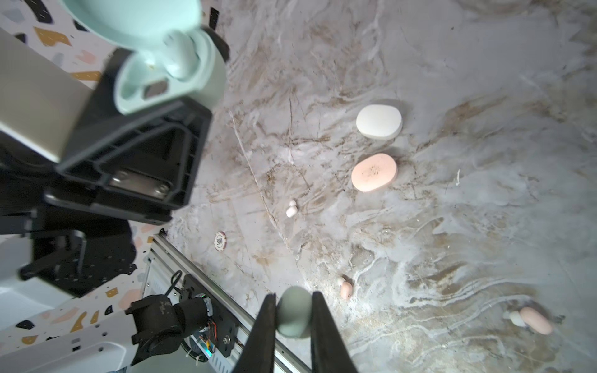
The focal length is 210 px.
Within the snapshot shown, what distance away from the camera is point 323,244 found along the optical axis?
0.33 metres

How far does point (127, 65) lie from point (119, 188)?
0.06 meters

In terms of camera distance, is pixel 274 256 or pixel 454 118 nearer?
pixel 454 118

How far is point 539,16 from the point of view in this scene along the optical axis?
0.23 metres

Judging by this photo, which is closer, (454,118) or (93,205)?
(93,205)

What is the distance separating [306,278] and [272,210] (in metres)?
0.13

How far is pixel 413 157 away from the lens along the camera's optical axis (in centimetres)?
27.7

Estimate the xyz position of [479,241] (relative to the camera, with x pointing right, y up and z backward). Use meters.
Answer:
(0.204, -0.058, -0.230)

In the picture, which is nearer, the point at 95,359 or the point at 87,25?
the point at 87,25

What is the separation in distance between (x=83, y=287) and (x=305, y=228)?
0.899 ft

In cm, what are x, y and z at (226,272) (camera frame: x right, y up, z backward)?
(-14.6, -17.7, -44.9)

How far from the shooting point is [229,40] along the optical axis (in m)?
0.55

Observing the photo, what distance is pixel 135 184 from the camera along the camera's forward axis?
12.2cm

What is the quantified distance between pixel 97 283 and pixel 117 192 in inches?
6.45

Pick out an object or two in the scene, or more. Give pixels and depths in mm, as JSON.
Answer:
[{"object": "white earbud", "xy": [291, 209], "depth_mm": 361}]

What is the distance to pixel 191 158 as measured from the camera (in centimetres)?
11.6

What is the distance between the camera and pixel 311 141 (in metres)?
0.37

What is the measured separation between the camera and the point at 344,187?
1.068 feet
